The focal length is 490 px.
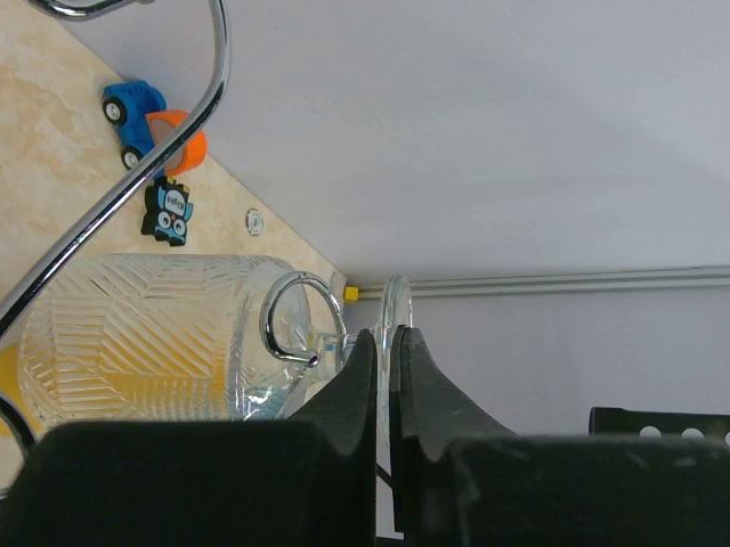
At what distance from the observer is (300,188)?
2.345ft

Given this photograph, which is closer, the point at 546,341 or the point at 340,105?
the point at 340,105

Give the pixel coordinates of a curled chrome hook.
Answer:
(302, 320)

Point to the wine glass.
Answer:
[142,343]

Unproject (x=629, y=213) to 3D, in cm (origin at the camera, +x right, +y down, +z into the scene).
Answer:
(38.5, -8.7, 69.4)

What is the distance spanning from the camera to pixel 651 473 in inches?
1.20

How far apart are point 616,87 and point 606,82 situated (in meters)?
0.014

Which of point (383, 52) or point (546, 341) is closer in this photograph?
point (383, 52)

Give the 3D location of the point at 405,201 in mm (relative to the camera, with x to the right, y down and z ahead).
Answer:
(60, -106, 723)

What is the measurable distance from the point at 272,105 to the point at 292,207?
236 millimetres

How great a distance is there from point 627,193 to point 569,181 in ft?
0.283

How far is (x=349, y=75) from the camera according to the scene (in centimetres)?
49.6

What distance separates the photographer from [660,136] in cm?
52.9

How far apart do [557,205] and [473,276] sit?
0.305 meters

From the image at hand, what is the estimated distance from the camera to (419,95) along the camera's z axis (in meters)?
0.513

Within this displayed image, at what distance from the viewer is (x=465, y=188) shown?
67.6 cm

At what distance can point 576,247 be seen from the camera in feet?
2.668

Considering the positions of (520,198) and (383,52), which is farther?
(520,198)

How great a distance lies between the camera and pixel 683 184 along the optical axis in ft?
2.003
